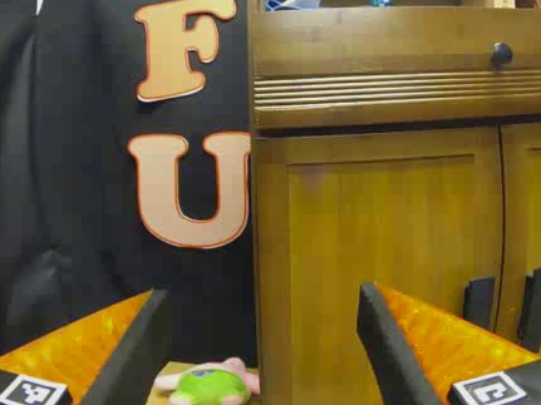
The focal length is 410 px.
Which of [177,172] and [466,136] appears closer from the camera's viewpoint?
[466,136]

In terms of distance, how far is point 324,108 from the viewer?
0.412 metres

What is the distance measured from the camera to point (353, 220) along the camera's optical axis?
0.429 metres

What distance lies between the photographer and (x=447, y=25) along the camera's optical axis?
0.387 metres

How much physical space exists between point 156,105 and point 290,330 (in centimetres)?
76.6

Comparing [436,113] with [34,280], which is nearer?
[436,113]

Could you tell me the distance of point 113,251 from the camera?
1024 mm

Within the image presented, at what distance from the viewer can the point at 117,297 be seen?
40.47 inches

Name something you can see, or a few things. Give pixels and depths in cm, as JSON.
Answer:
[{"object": "wooden shoe cabinet", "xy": [451, 80], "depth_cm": 39.6}, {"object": "round knob", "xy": [500, 54], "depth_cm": 38.4}, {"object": "green plush toy", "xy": [210, 386], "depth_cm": 65.8}]

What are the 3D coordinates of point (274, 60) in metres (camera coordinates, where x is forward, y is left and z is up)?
(0.416, -0.005, 0.176)

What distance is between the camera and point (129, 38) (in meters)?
0.966

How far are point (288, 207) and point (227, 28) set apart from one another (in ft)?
2.416

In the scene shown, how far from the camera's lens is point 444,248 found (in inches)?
16.71

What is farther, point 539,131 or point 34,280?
point 34,280

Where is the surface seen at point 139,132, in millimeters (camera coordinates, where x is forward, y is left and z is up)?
(995, 342, 198)

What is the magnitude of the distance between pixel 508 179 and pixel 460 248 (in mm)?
106

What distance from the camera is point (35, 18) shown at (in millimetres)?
868

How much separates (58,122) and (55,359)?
0.996 meters
